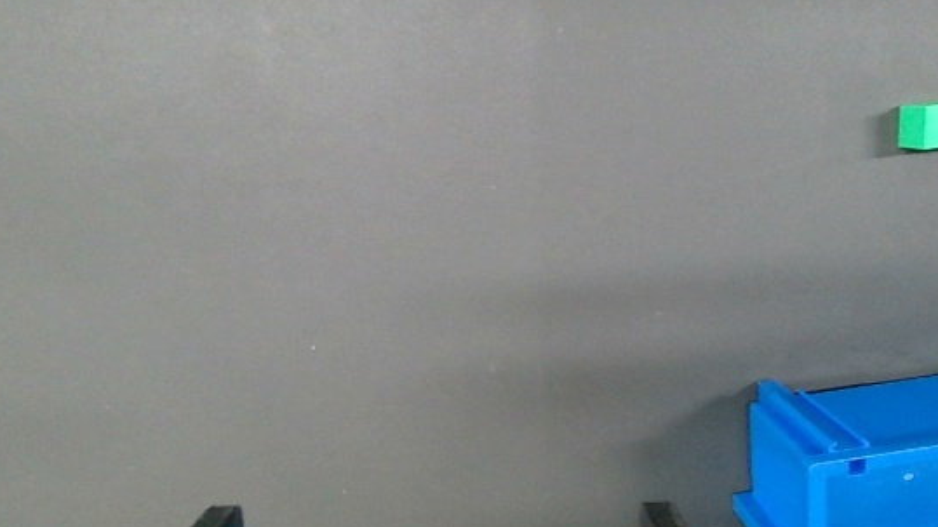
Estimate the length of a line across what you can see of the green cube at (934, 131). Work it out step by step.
Real span: about 3.6 cm
Endpoints: (934, 103), (934, 148)
Span in the image = 148 - 103 = 45 px
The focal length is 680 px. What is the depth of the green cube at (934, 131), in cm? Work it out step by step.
Depth = focal length * real span / span in the image = 680 * 3.6 / 45 = 54.4 cm
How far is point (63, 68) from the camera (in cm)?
52.5
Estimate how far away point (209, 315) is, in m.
0.582
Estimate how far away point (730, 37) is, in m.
0.544
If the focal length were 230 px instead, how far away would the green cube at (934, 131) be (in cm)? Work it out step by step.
Depth = focal length * real span / span in the image = 230 * 3.6 / 45 = 18.4 cm
